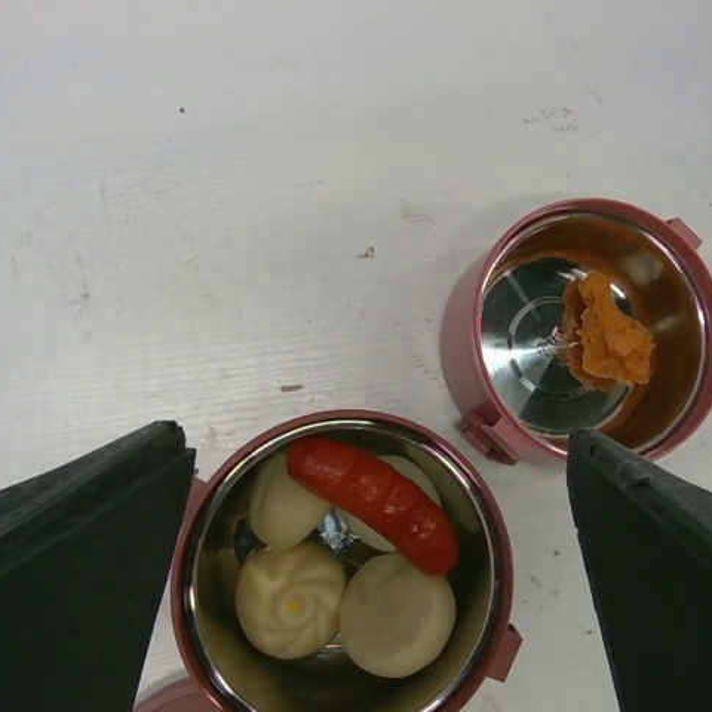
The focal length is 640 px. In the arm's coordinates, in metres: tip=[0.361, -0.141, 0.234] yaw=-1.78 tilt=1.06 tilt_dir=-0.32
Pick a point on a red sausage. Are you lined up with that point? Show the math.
Red sausage: at (341, 473)
Going straight down, the gripper lands at: (327, 451)
Offset right in the picture: about 0.006 m
Offset up in the picture: about -0.010 m
Picture right, in the arm's axes = (cos(yaw), sin(yaw)) = (cos(-1.78), sin(-1.78)) = (-0.208, -0.978)
Picture up, in the arm's axes = (-sin(yaw), cos(yaw)) = (0.978, -0.208)
Move = offset right * picture right + offset up * picture up = 0.006 * (-0.208, -0.978) + (-0.010) * (0.978, -0.208) = (-0.011, -0.004) m
Target = tip + move = (0.361, -0.141) + (-0.011, -0.004) = (0.350, -0.145) m
Distance to move = sqrt((-0.011)^2 + (-0.004)^2) = 0.012 m
Lined up (within 0.02 m)? 0.012 < 0.02, so yes
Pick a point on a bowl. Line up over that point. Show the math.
Bowl: at (516, 377)
Going straight down, the gripper lands at: (327, 451)
Offset right in the picture: about 0.119 m
Offset up in the picture: about 0.048 m
Picture right, in the arm's axes = (cos(yaw), sin(yaw)) = (cos(-1.78), sin(-1.78)) = (-0.208, -0.978)
Picture up, in the arm's axes = (-sin(yaw), cos(yaw)) = (0.978, -0.208)
Move = offset right * picture right + offset up * picture up = 0.119 * (-0.208, -0.978) + 0.048 * (0.978, -0.208) = (0.022, -0.126) m
Target = tip + move = (0.361, -0.141) + (0.022, -0.126) = (0.383, -0.267) m
Distance to move = sqrt(0.022^2 + (-0.126)^2) = 0.128 m
Lined up already (within 0.02 m)? 0.128 >= 0.02, so no
